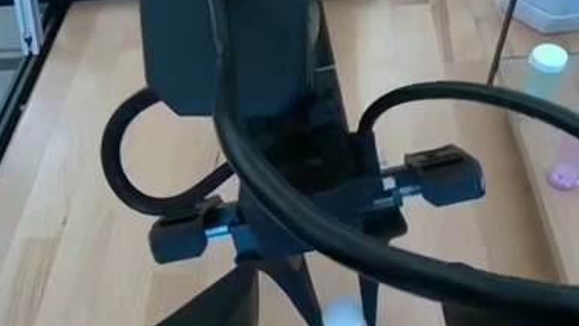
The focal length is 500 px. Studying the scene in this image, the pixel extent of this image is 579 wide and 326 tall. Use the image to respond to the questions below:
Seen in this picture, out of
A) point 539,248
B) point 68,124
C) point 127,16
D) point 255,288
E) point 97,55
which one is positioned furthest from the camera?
point 127,16

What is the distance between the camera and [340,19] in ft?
2.026

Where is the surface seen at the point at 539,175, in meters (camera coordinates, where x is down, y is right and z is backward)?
(0.010, 0.202, -0.389)

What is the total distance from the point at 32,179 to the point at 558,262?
0.487 meters

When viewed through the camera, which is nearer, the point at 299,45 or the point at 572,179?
the point at 299,45

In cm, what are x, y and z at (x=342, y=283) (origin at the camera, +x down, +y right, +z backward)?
(9.9, 4.4, -40.0)

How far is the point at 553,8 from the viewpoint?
1.761 feet

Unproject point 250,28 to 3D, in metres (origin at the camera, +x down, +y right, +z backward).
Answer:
(-0.046, -0.013, -0.176)

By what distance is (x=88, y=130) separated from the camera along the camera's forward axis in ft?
1.796

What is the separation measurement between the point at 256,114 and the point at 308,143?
0.147 ft

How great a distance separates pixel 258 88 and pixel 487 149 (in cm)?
35.0

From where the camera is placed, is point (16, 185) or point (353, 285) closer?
point (353, 285)

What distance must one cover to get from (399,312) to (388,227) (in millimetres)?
156

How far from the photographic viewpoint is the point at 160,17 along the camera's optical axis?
0.177 meters

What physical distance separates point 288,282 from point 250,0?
0.529 feet

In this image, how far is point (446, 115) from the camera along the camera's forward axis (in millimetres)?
500

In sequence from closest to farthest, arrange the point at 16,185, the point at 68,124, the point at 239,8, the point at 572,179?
the point at 239,8 → the point at 572,179 → the point at 16,185 → the point at 68,124

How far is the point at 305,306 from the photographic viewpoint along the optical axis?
288 millimetres

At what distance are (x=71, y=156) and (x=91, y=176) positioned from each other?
0.131ft

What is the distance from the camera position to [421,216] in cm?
43.0

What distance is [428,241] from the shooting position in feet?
1.359

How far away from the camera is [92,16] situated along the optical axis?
68.3 cm

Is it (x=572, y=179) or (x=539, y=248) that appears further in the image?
(x=539, y=248)
